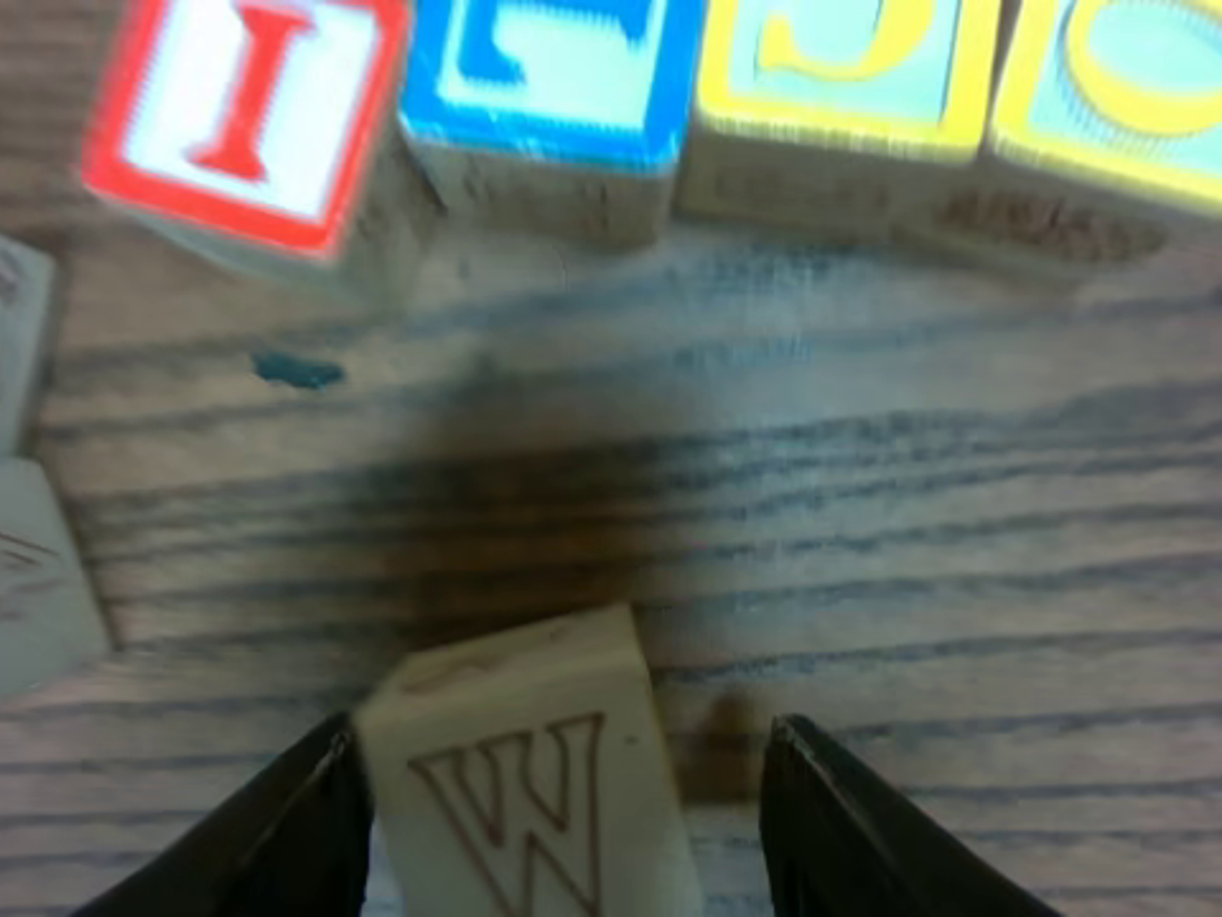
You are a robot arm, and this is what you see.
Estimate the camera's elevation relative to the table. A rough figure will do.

11 cm

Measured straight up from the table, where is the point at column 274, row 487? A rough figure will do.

0 cm

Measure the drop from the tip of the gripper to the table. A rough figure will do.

2 cm

